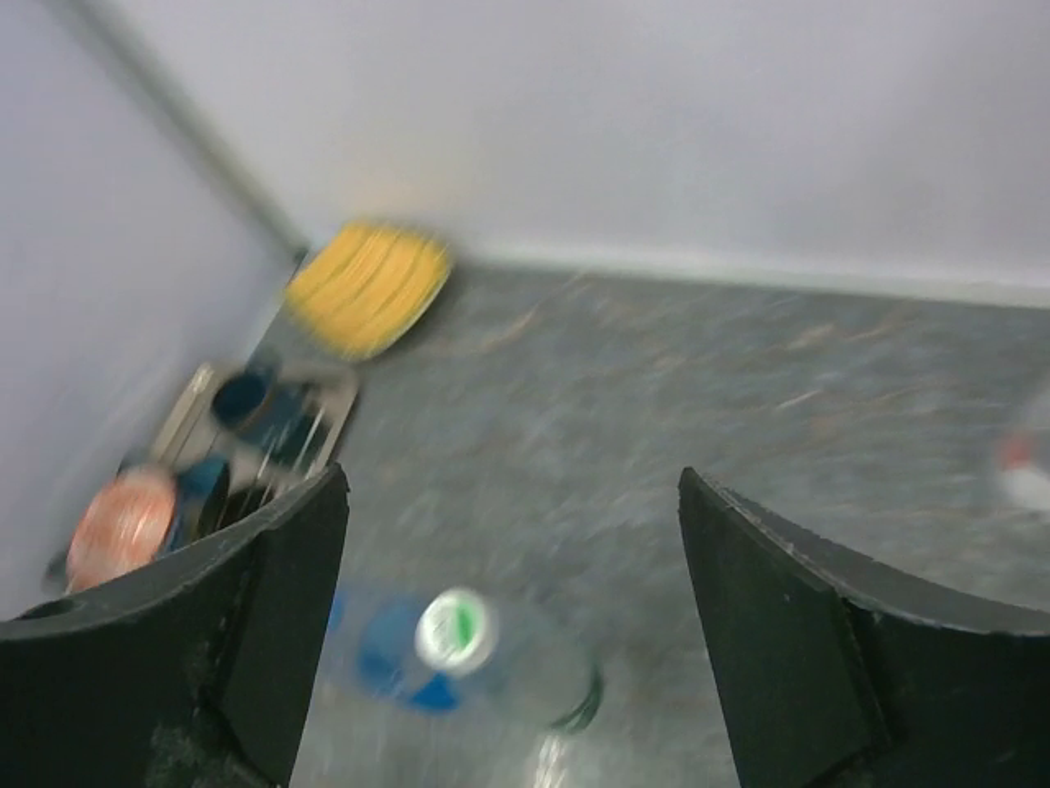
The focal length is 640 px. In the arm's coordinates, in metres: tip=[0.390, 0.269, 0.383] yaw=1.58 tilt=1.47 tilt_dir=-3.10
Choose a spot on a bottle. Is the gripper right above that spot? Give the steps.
Bottle: pixel (509, 655)
Going straight down, the gripper lands at: (685, 713)
Gap right in the image ≈ -0.064 m
Gap up in the image ≈ 0.005 m
Image right, in the arm's axes = (cos(yaw), sin(yaw)) = (cos(1.58), sin(1.58)) = (-0.009, 1.000)
Image up, in the arm's axes = (-sin(yaw), cos(yaw)) = (-1.000, -0.009)
Move = gap right × image right + gap up × image up = -0.064 × (-0.009, 1.000) + 0.005 × (-1.000, -0.009) = (-0.004, -0.064) m
Goal = tip + move = (0.390, 0.269) + (-0.004, -0.064) = (0.386, 0.205) m
Distance to move = √((-0.004)² + (-0.064)²) = 0.064 m
Lined up (within 0.02 m)? 0.064 ≥ 0.02, so no
